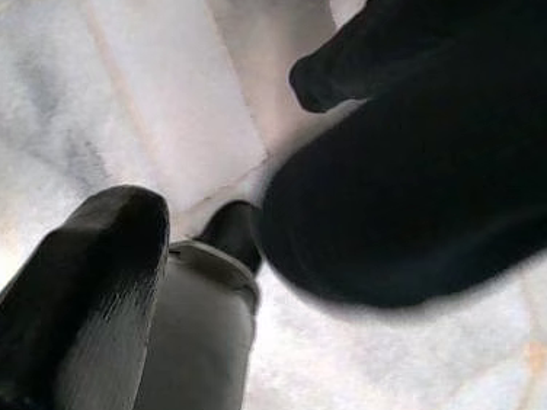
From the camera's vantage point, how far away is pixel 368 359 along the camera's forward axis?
660mm

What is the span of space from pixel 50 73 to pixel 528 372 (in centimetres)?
62.3

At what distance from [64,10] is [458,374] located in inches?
23.06

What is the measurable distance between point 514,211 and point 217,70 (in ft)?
1.83

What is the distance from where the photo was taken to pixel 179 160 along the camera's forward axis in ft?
2.03

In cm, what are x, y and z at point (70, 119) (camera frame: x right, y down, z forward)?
(-21.5, -9.0, 60.5)

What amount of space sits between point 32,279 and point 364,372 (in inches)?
24.89

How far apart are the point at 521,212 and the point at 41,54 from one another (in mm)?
608

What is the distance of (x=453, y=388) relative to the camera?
26.51 inches

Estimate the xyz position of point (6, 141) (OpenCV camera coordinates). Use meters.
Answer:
(-0.281, -0.067, 0.604)

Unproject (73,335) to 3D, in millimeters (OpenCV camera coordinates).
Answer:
(-21, 14, 64)

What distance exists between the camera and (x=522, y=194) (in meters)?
0.07

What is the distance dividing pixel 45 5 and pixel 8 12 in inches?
1.57

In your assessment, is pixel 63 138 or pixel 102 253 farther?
pixel 63 138

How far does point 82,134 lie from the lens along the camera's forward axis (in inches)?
23.93

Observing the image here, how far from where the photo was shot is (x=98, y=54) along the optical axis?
0.60m

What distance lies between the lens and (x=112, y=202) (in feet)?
0.31

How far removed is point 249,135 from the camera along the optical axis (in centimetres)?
62.1

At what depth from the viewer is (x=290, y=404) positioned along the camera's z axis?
659mm

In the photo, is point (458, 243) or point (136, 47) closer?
point (458, 243)

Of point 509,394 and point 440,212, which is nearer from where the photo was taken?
point 440,212
